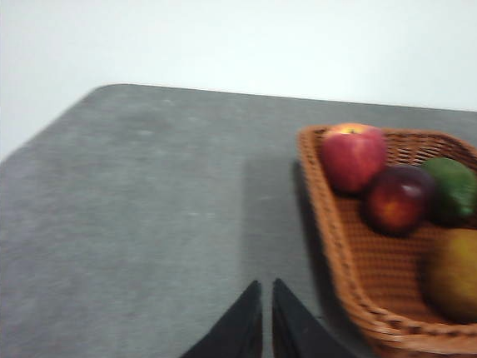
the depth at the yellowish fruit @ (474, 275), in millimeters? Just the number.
257
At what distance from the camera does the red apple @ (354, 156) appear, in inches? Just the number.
15
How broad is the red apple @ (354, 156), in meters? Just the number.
0.06
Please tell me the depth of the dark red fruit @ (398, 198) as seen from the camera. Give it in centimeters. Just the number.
33
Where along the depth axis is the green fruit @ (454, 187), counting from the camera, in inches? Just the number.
14
